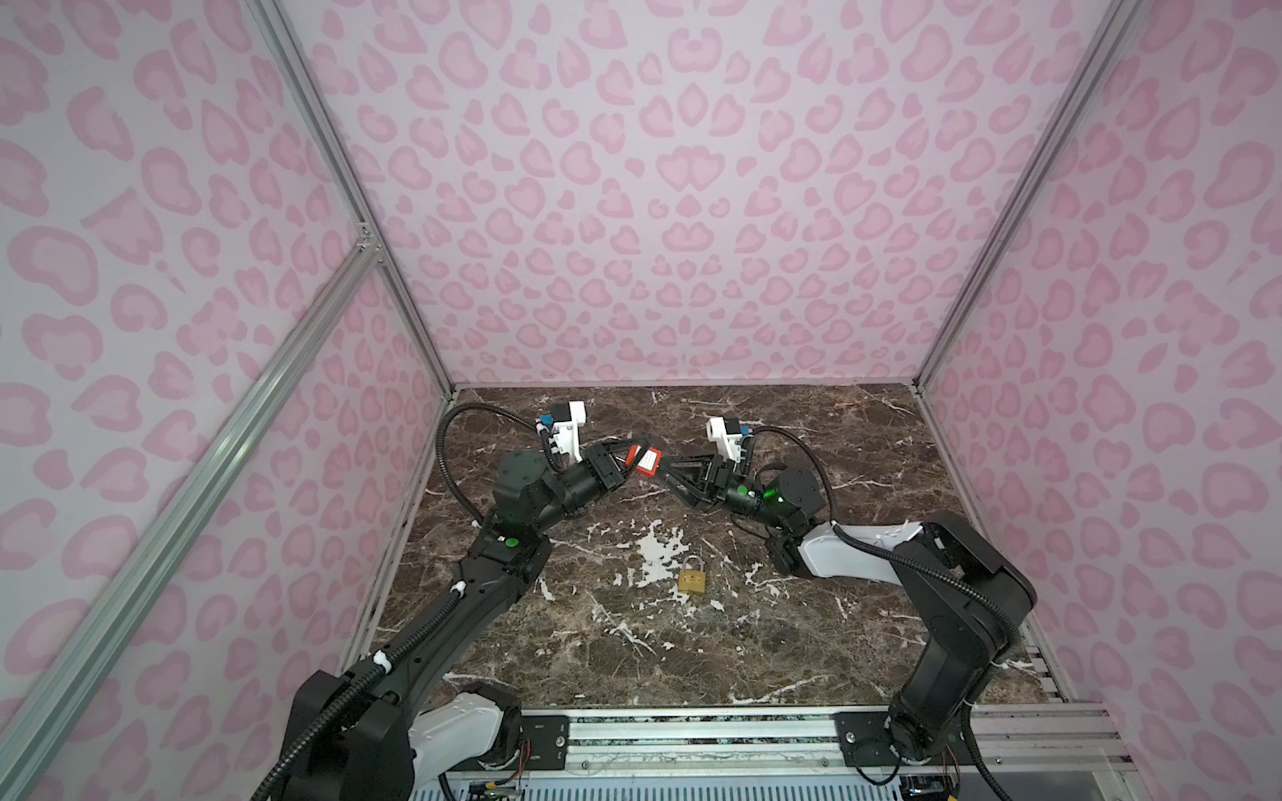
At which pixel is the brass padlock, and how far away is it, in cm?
(696, 582), 89.6 cm
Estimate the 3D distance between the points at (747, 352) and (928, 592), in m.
0.80
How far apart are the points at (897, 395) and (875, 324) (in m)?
0.19
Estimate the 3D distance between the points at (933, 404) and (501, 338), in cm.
106.5
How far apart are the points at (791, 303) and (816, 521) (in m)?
0.56
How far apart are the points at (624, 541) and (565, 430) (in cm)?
34.7
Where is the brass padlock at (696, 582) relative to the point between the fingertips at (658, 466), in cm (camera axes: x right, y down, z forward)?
6.7, 22.0, 14.9
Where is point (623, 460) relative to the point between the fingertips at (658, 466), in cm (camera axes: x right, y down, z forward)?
-5.0, -1.0, -3.5
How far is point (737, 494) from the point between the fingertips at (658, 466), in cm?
12.3
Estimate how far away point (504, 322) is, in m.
1.13
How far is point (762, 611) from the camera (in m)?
0.88
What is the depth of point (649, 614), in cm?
87.4
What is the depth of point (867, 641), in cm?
84.5
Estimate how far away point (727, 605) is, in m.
0.89
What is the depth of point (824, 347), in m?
1.19
